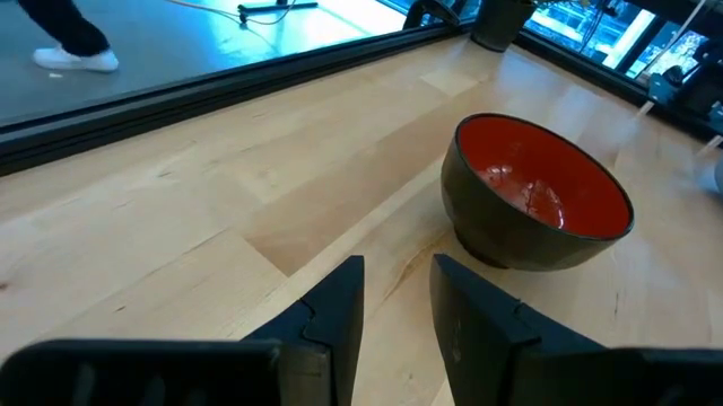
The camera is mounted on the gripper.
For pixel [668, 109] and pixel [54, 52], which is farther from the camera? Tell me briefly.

It would be pixel [54, 52].

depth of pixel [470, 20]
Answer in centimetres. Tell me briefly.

62.1 centimetres, roughly.

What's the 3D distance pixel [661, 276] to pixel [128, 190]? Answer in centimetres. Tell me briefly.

Around 39.8 centimetres.

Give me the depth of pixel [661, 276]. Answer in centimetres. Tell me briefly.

I'd estimate 29.6 centimetres.

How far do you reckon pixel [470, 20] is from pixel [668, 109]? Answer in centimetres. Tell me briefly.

It's about 35.1 centimetres.

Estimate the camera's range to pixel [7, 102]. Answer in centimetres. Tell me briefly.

The camera is 131.0 centimetres from pixel [7, 102].

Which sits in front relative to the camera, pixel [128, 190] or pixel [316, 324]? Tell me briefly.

Going with pixel [316, 324].

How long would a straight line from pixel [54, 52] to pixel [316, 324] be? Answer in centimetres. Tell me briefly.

Straight line: 208.3 centimetres.

